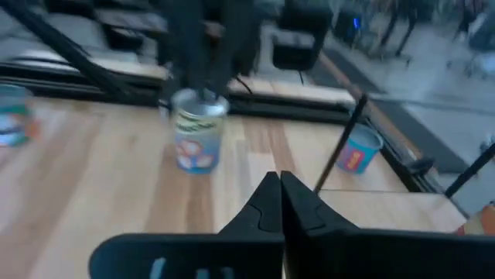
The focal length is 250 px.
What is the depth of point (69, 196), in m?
0.289
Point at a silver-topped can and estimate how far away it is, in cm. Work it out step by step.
Location: (199, 115)
Edges: (175, 128), (221, 137)
Size in the image = sqrt((221 - 175)^2 + (137 - 128)^2) = 47 px
Real size: about 5.9 cm
Distance = focal length * real size / size in the image = 250 * 5.9 / 47 = 31.4 cm
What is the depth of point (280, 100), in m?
0.530
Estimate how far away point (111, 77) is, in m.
0.432
